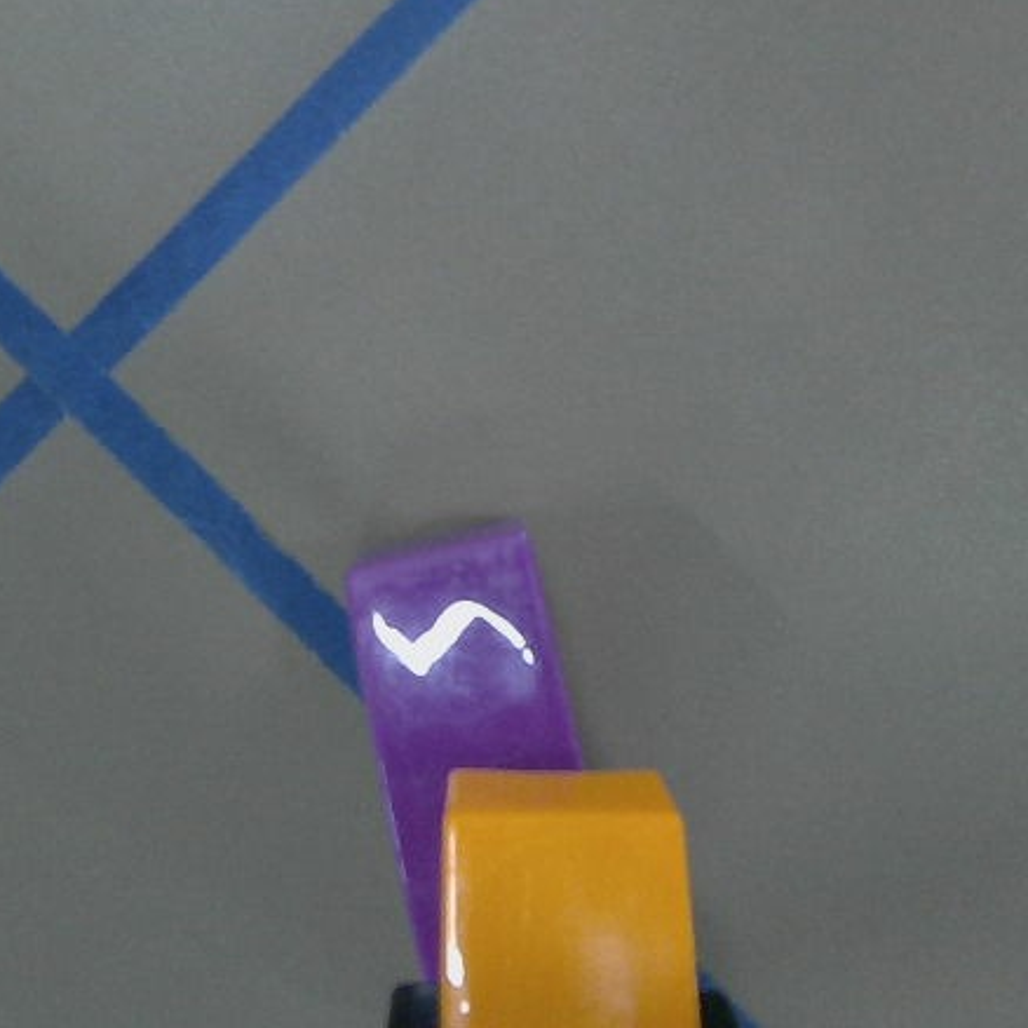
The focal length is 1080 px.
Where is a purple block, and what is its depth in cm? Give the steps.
Location: (470, 677)
Opposite edges: (380, 768), (573, 726)
Size in pixels = sqrt((573 - 380)**2 + (768 - 726)**2) = 198 px
Actual size ~ 3.2 cm
Depth = focal length * actual size / size in pixels = 1080 * 3.2 / 198 = 17.5 cm
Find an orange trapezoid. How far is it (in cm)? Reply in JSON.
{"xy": [564, 900], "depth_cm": 13.6}
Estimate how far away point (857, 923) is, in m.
0.20
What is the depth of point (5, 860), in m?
0.20
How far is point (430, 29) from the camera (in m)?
0.19
